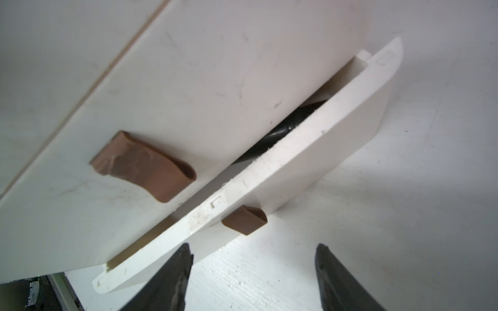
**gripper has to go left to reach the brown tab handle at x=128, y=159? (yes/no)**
yes

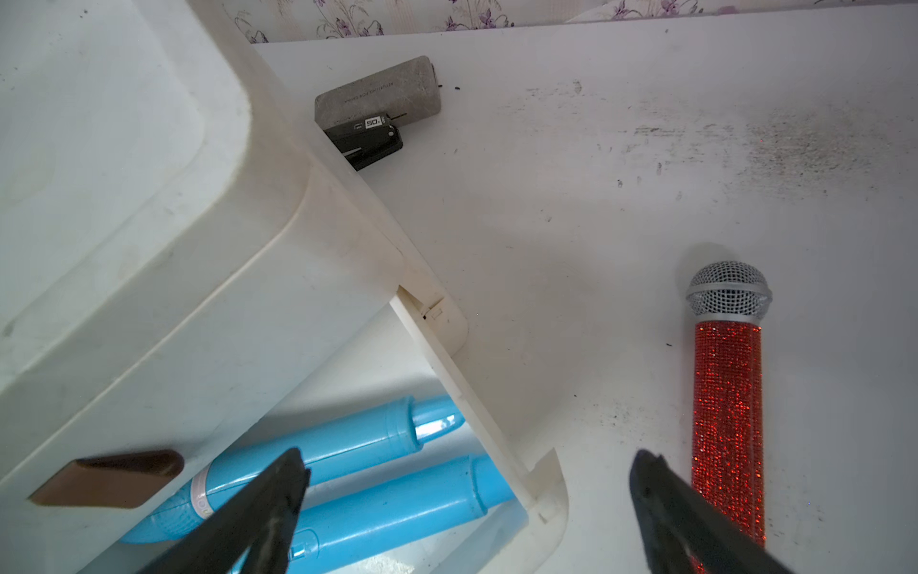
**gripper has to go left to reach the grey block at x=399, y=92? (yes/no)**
yes

